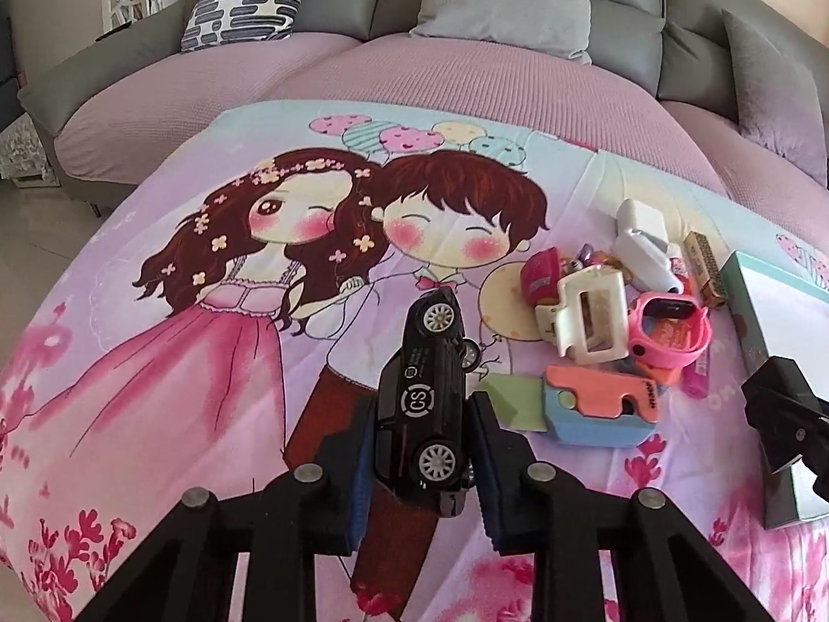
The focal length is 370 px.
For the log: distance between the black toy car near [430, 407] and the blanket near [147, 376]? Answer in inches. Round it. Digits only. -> 7
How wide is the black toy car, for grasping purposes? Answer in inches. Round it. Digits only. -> 1
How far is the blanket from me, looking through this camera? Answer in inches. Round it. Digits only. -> 7
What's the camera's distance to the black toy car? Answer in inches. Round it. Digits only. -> 4
